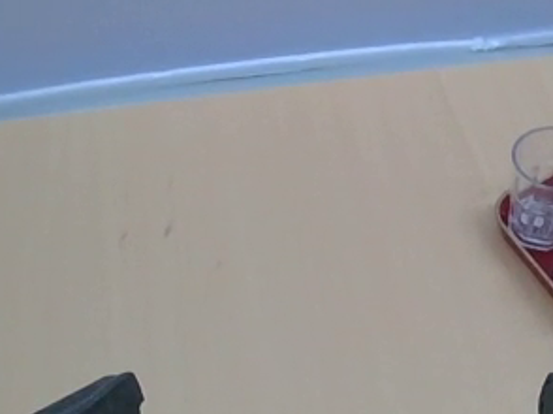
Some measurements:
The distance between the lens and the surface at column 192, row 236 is 57.1 cm.
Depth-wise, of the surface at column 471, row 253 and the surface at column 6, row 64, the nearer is the surface at column 471, row 253.
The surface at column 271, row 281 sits 53.5 cm from the camera.
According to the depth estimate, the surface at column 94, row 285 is 54.7 cm from the camera.
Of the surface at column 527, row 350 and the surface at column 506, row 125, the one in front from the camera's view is the surface at column 527, row 350.
